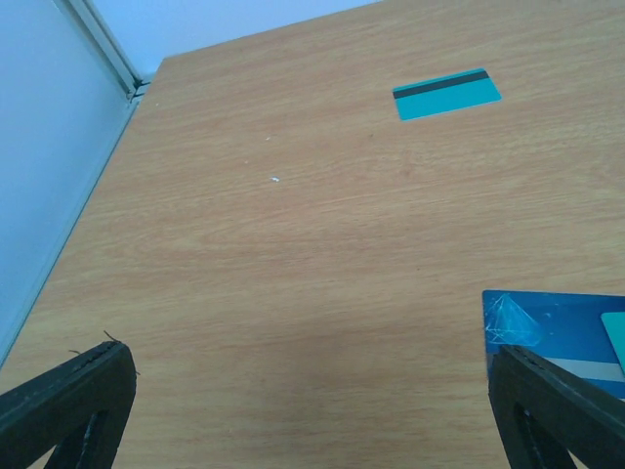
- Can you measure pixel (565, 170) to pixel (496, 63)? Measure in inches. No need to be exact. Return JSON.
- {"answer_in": 6}
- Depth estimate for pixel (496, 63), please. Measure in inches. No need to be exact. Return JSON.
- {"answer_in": 14}
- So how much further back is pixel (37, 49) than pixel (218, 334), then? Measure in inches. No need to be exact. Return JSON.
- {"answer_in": 7}
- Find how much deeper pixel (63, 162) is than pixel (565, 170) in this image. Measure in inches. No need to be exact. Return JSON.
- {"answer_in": 7}
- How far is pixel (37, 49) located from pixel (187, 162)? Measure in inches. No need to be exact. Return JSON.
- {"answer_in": 9}
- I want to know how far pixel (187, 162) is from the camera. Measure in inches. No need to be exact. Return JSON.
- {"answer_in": 15}
